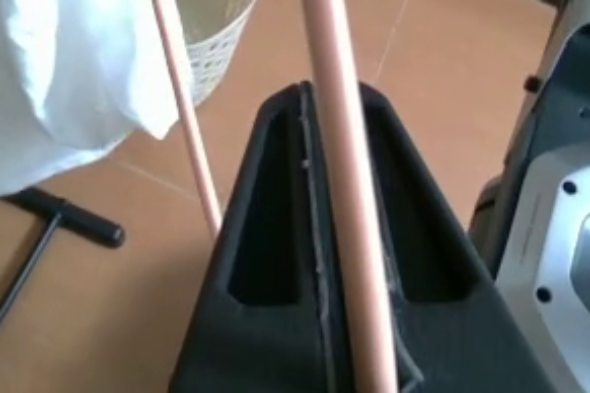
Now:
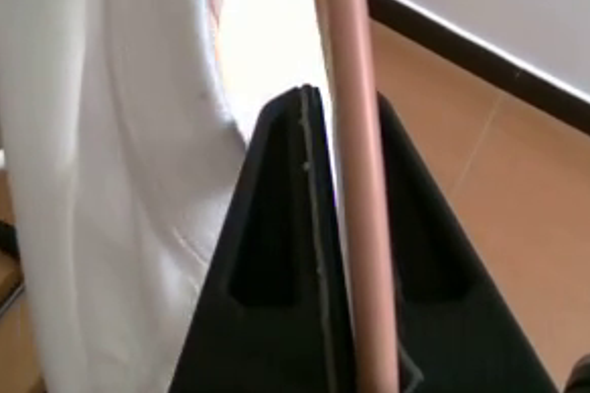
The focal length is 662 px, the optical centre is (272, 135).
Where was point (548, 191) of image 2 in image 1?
[473, 47]
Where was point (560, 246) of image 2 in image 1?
[487, 98]
